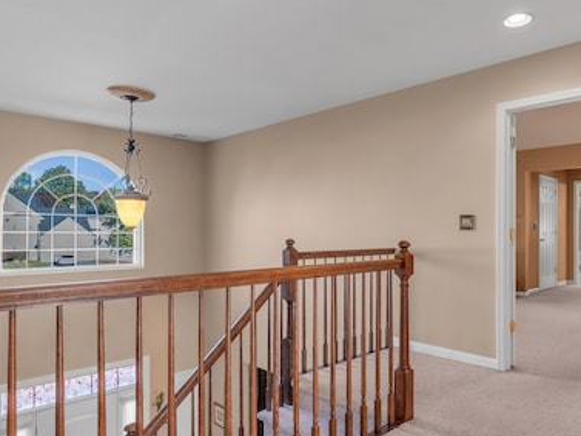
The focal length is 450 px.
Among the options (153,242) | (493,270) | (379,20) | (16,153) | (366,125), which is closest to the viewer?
(379,20)

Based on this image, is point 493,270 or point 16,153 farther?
point 16,153

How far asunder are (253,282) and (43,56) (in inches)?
115

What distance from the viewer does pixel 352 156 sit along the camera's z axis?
4.59m

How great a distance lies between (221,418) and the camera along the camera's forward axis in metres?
6.00

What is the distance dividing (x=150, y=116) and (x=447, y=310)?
12.7ft

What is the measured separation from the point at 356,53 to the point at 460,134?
1.07m

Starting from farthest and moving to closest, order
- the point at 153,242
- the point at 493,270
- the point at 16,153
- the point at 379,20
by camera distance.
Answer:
1. the point at 153,242
2. the point at 16,153
3. the point at 493,270
4. the point at 379,20

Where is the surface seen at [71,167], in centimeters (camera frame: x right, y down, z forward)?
(-258, -60, 583)

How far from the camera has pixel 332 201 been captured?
4.82 metres

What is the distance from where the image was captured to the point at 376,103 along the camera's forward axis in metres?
4.35

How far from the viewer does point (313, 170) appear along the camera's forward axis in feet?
16.6

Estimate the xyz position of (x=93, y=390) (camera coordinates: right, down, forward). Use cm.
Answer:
(-226, 202, 554)

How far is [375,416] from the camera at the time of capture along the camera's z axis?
238 centimetres

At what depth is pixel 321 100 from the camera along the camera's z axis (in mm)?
4598

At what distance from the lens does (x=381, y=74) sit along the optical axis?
3.75m

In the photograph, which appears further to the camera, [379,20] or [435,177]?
[435,177]

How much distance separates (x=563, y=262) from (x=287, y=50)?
24.3ft

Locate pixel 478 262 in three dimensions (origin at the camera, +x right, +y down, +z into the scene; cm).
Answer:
(149, 35, 343)

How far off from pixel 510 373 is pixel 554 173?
5966 millimetres

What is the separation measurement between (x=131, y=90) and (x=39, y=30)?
4.04 feet

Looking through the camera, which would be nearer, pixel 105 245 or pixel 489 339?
pixel 489 339

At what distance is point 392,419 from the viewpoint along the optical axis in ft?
8.12
